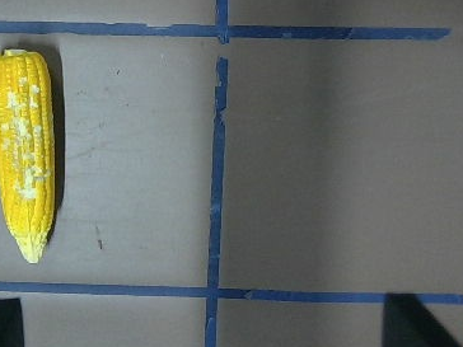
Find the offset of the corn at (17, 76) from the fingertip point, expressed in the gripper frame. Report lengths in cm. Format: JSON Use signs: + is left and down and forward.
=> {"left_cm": 11.8, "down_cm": -4.1, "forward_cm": 29.4}
